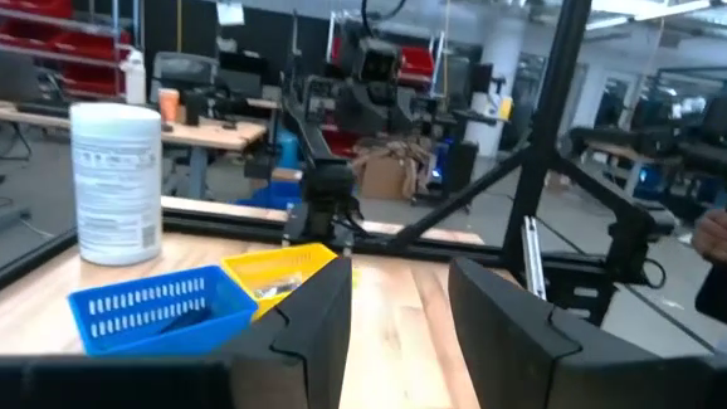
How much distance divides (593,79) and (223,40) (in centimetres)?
398.7

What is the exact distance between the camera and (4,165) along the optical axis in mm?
3421

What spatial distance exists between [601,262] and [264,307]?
0.69 metres

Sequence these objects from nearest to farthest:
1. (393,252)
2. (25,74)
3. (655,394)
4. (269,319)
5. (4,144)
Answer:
(655,394) < (269,319) < (393,252) < (25,74) < (4,144)

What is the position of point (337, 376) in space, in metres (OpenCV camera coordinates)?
(-0.005, 0.036, 0.085)

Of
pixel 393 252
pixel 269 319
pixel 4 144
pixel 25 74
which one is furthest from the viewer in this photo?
pixel 4 144

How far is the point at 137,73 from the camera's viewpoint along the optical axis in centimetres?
225.4

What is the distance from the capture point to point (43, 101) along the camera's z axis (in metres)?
2.05

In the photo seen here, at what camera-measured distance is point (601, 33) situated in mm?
4361

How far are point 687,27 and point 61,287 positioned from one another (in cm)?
571.7

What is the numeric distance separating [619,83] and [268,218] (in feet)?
16.11

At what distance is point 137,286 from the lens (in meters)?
0.44

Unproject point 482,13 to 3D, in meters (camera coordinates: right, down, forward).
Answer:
(1.292, -2.078, 4.413)

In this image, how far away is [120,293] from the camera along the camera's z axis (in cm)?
42.8

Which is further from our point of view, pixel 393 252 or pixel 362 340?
pixel 393 252

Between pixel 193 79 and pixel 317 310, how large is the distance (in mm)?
3329

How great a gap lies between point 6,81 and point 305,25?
2861 mm

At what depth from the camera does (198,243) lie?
683 millimetres

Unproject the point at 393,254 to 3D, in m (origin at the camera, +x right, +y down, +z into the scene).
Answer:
(0.054, 0.092, 0.745)

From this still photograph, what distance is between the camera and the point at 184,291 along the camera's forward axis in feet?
1.55

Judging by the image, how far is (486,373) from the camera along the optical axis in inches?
3.22

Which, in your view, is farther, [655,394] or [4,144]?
[4,144]

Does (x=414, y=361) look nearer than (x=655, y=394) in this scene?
No
